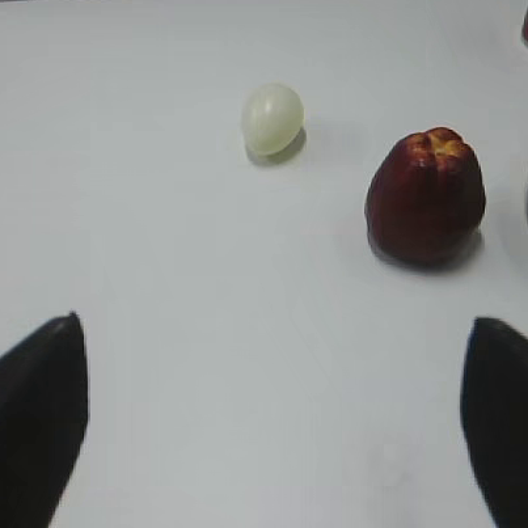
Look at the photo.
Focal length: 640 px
In the approach direction, what's the distance between the fingertips and the apple? Tell me briefly.

Estimated 26.0 cm.

Is the apple right of the gripper or left of it? Tell me briefly.

Right!

